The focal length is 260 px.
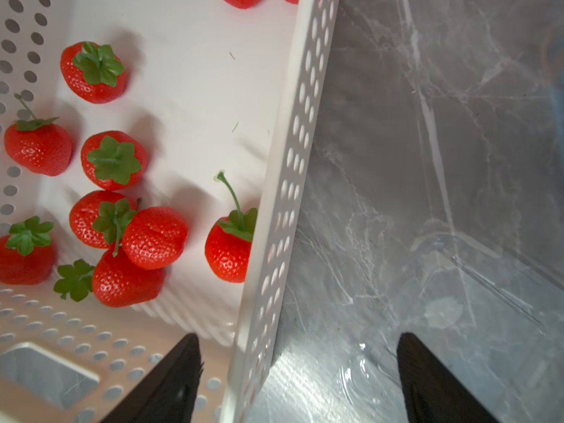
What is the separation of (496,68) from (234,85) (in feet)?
0.56

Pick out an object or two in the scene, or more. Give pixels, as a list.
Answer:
- clear clamshell container (509, 318)

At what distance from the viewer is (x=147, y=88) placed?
0.22 meters

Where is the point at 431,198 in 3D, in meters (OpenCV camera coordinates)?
(0.092, -0.008, 0.155)

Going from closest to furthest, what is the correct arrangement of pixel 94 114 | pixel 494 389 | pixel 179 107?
pixel 494 389, pixel 179 107, pixel 94 114

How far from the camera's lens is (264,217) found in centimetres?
10.4

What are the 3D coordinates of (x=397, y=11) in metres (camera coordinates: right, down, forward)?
(0.075, -0.121, 0.160)

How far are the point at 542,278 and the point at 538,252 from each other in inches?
0.52

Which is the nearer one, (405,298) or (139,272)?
(405,298)

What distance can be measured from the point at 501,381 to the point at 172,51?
0.30 metres

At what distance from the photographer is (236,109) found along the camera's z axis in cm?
19.5

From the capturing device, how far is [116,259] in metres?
0.20

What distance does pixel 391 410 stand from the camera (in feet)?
0.54

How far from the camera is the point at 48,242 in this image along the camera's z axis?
221mm

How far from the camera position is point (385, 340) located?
16.4 cm

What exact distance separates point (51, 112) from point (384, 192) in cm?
29.8

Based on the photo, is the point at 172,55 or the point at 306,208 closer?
the point at 306,208

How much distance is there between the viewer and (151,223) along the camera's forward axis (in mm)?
184
